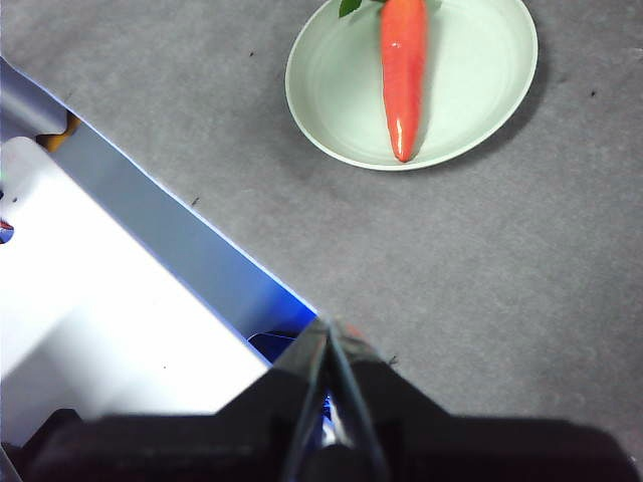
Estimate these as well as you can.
Question: the depth at the plate at (x=332, y=95) (mm)? (Use "not visible" if it's out of view.)
Answer: 400

Question: The carrot — depth (mm)? (Use "not visible" if it's out of view.)
Answer: 349

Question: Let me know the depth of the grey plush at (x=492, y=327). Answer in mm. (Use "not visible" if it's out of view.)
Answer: not visible

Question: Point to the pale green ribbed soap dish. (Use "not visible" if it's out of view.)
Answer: not visible

